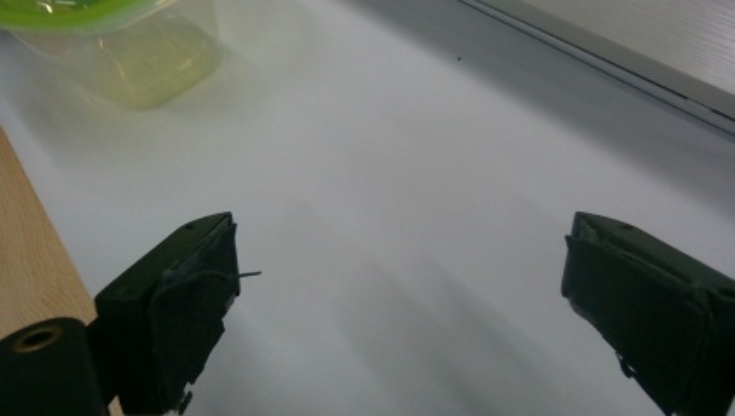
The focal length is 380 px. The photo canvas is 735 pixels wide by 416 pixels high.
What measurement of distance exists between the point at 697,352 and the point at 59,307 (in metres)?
0.20

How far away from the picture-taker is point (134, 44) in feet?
0.73

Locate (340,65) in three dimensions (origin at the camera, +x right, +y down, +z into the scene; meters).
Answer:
(-0.014, -0.077, 0.204)

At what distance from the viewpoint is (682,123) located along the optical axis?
17.0 centimetres

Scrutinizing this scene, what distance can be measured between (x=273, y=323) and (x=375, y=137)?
93 mm

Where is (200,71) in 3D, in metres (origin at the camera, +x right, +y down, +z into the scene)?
(-0.092, -0.075, 0.208)

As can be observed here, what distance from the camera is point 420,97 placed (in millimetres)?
188

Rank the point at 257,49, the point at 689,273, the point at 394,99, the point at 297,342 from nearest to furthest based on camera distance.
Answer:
1. the point at 689,273
2. the point at 297,342
3. the point at 394,99
4. the point at 257,49

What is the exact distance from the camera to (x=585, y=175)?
6.29 inches

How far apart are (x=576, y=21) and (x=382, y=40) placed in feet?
0.33

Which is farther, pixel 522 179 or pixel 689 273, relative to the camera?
pixel 522 179

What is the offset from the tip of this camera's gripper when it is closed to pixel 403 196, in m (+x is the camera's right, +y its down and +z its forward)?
(0.006, -0.011, 0.047)

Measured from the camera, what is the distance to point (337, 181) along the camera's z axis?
0.543ft

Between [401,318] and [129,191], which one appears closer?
[401,318]

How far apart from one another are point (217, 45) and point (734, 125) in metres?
0.26

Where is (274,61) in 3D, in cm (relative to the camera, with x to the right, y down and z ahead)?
(-5.1, -8.1, 20.9)

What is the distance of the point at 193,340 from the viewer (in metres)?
0.07

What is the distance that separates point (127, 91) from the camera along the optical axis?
203 mm

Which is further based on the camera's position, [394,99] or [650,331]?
[394,99]

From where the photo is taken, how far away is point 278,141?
0.18 m

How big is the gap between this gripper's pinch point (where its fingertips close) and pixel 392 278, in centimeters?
3.6

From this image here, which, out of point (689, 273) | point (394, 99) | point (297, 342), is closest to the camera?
point (689, 273)

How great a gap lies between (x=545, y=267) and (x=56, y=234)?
0.21 meters

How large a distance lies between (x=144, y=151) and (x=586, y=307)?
0.625 feet

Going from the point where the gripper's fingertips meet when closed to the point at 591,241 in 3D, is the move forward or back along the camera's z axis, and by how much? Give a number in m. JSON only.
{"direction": "back", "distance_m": 0.029}

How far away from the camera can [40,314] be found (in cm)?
15.4

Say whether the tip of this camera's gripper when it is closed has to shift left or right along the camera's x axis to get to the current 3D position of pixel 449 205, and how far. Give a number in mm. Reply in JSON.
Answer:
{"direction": "right", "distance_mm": 25}
